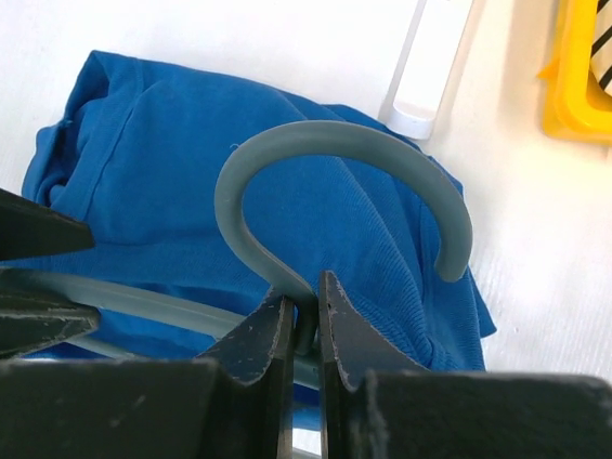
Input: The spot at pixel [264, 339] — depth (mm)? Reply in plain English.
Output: The camera is separated from the spot at pixel [264, 339] by 90 mm.
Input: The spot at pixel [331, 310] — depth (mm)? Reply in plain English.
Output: The camera is separated from the spot at pixel [331, 310] by 107 mm.
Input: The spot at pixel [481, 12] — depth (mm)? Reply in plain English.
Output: The camera is separated from the spot at pixel [481, 12] by 290 mm.
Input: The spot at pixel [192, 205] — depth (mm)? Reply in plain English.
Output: The camera is separated from the spot at pixel [192, 205] by 245 mm.
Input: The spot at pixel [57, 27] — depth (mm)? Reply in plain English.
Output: The camera is separated from the spot at pixel [57, 27] by 316 mm.
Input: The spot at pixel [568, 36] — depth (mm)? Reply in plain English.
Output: The camera is separated from the spot at pixel [568, 36] by 229 mm.
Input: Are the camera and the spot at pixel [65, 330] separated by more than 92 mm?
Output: yes
